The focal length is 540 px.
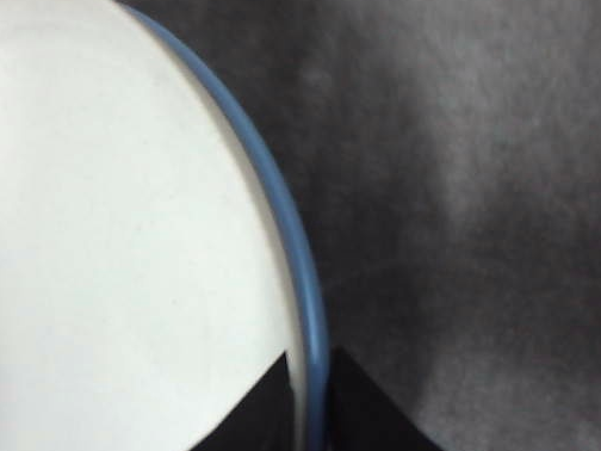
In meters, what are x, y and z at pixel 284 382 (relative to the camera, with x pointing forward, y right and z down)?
(0.103, -0.003, 0.030)

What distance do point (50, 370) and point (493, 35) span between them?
171 mm

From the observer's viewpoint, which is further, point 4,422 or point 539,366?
point 4,422

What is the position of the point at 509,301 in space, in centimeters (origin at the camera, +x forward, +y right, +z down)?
(13.6, 5.3, 1.9)

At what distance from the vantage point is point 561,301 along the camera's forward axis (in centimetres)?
13.1

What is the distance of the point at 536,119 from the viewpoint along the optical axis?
13.9 cm

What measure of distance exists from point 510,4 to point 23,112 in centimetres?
14.9

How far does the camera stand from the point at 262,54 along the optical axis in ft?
0.58

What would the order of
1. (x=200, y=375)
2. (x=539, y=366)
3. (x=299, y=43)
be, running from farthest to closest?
1. (x=299, y=43)
2. (x=200, y=375)
3. (x=539, y=366)

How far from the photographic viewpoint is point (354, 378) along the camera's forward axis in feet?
0.34

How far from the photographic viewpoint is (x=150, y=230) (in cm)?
15.8

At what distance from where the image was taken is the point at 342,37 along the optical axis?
0.17m

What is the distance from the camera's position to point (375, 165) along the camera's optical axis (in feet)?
0.51

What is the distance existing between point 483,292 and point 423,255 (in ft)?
0.06

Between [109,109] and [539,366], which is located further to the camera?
[109,109]

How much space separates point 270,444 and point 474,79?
0.11 m

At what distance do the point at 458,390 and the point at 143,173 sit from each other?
10.6cm

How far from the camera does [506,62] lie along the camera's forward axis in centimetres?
14.4

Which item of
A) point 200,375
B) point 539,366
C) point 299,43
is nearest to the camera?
point 539,366

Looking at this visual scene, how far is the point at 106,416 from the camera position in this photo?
168 millimetres

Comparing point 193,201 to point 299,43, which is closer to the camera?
point 193,201

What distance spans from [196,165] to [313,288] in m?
0.05

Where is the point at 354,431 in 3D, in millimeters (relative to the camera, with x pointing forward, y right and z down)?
(86, 9, 33)
